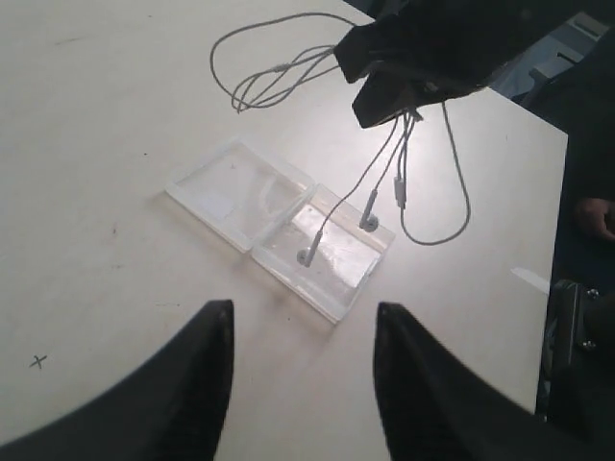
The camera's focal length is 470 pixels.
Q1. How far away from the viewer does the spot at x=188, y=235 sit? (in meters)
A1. 0.386 meters

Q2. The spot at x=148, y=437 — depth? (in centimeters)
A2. 6.2 centimeters

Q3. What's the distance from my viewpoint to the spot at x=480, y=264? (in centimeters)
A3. 48.2 centimeters

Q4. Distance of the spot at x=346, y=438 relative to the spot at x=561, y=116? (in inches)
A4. 36.6 inches

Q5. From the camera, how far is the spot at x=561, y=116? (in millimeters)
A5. 1011 millimeters

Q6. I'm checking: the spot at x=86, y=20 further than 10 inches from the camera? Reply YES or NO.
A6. YES

